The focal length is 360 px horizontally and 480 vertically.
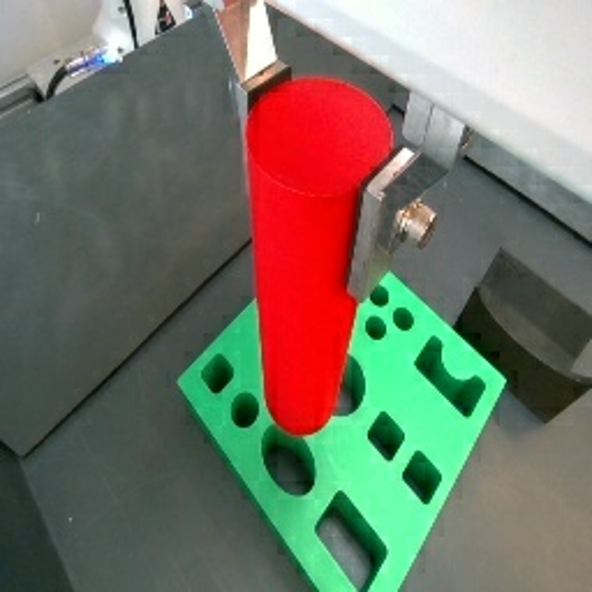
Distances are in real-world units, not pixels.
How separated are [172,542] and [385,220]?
32.0 centimetres

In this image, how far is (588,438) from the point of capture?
1.245 feet

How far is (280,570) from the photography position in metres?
0.325

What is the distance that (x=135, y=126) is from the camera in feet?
1.266

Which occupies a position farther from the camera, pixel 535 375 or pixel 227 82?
pixel 227 82

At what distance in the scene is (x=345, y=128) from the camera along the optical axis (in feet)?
0.421

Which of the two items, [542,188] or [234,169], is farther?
[542,188]

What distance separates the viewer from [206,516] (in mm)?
343

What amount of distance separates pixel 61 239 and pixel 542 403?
19.88 inches

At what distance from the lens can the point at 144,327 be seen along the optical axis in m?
0.416

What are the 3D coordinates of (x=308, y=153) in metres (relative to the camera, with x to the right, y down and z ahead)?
(0.007, -0.036, 0.121)

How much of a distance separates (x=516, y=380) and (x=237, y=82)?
38.5 cm

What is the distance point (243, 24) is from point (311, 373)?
4.64 inches

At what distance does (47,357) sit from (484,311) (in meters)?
0.447

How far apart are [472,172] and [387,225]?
0.521 metres

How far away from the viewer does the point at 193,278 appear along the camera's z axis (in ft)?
1.465

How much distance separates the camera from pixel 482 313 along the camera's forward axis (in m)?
0.381

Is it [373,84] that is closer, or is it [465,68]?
[465,68]

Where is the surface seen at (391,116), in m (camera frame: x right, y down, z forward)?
(0.173, -0.230, 0.606)

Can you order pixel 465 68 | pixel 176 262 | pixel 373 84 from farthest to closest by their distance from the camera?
pixel 373 84 → pixel 176 262 → pixel 465 68

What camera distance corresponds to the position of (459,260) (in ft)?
1.575

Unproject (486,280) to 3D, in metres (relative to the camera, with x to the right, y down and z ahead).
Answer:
(0.244, -0.016, 0.444)

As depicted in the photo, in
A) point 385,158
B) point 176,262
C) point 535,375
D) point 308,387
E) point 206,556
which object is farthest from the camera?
point 176,262
